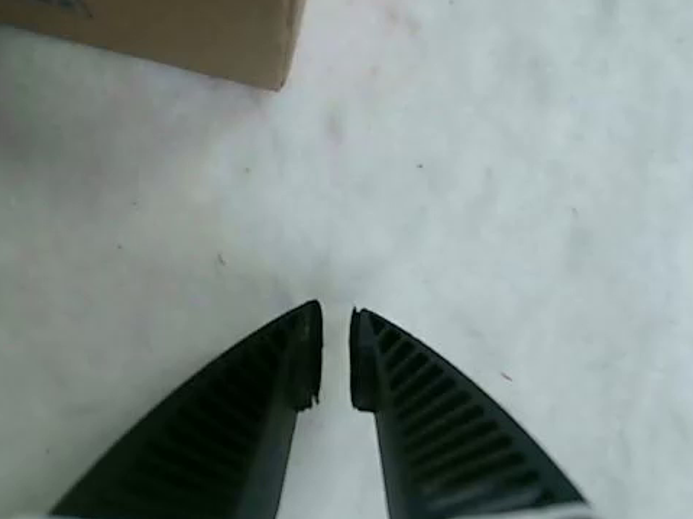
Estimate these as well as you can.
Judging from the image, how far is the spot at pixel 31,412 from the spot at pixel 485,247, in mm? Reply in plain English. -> The estimated distance from the spot at pixel 485,247 to the spot at pixel 31,412 is 114 millimetres.
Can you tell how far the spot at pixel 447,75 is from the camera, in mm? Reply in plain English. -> The spot at pixel 447,75 has a depth from the camera of 169 millimetres.
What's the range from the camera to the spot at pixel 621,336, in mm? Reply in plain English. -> The estimated depth of the spot at pixel 621,336 from the camera is 169 millimetres.
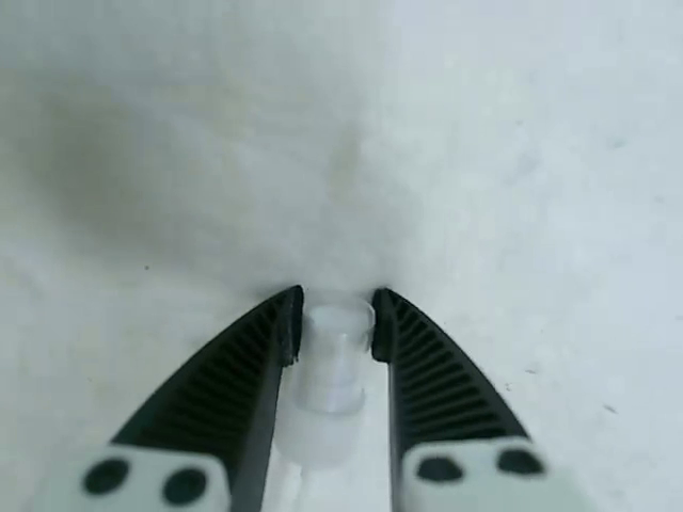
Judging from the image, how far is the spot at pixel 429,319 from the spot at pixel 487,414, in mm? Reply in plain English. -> The estimated distance from the spot at pixel 487,414 to the spot at pixel 429,319 is 36 millimetres.
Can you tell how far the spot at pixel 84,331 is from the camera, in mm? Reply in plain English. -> The spot at pixel 84,331 has a depth from the camera of 156 millimetres.
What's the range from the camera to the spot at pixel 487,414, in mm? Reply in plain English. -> The estimated depth of the spot at pixel 487,414 from the camera is 92 millimetres.
